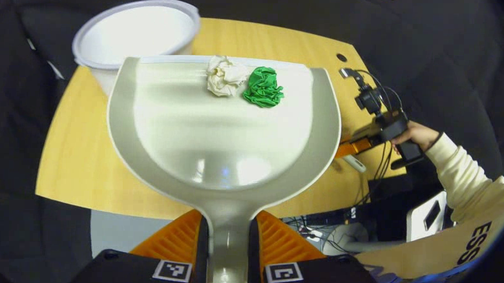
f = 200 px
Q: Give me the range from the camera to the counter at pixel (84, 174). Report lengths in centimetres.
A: 37.1 cm
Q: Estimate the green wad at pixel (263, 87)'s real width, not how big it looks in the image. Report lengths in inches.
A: 1.4 in
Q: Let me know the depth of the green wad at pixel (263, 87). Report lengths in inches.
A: 6.7 in
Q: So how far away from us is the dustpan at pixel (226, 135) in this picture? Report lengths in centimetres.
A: 16.5 cm
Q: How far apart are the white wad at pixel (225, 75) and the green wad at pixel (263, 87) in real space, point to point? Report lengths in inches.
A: 1.4 in
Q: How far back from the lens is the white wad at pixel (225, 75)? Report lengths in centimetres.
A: 16.0 cm
